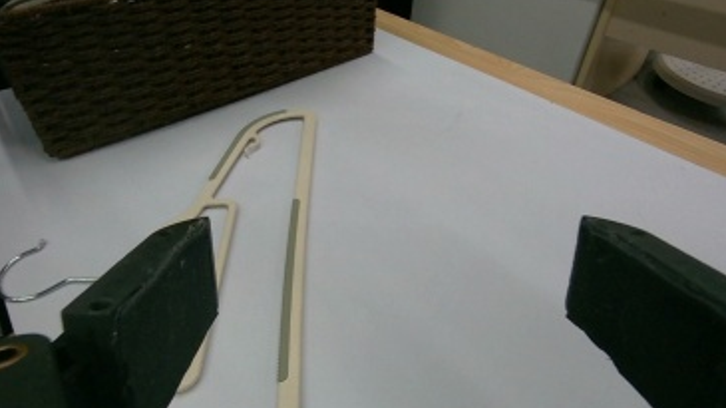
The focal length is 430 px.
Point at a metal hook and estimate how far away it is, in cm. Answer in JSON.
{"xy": [68, 281], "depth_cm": 28.5}
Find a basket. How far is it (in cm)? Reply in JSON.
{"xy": [124, 58], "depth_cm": 36.6}
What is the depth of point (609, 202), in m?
0.344
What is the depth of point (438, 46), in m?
0.598
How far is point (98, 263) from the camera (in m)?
0.297
